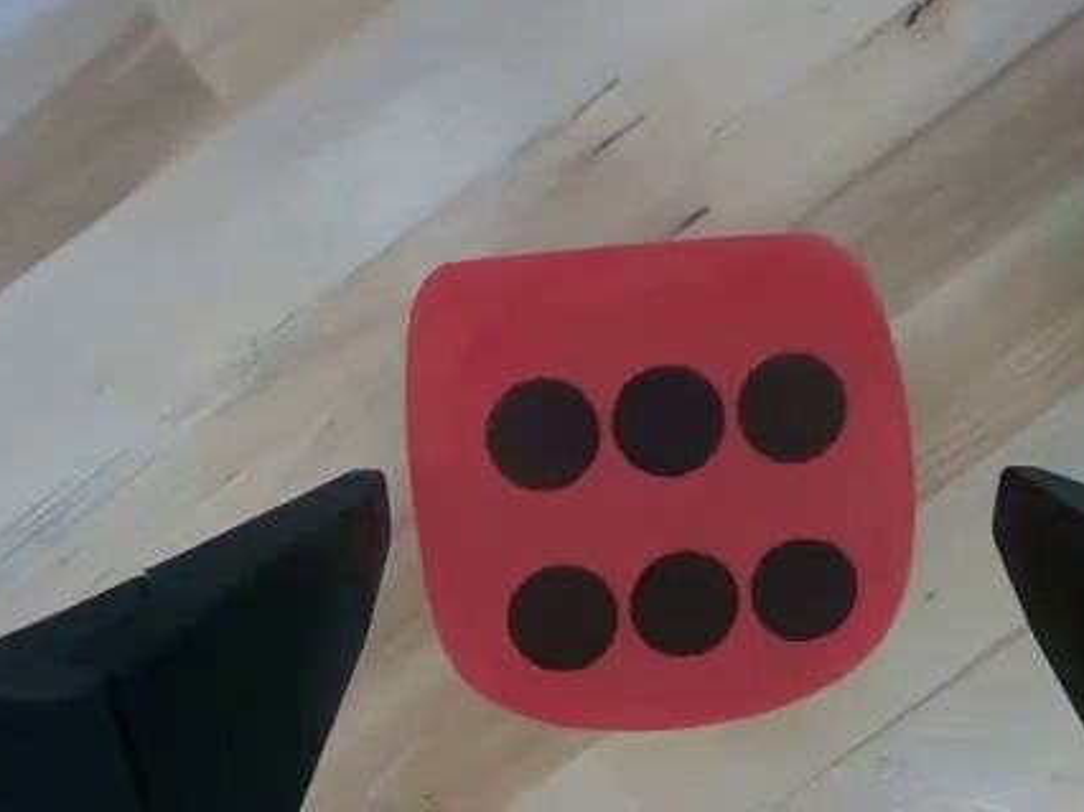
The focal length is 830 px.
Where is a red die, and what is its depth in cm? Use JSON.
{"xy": [657, 479], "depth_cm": 12.4}
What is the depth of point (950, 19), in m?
0.199
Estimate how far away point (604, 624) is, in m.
0.125
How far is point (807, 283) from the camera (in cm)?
12.2
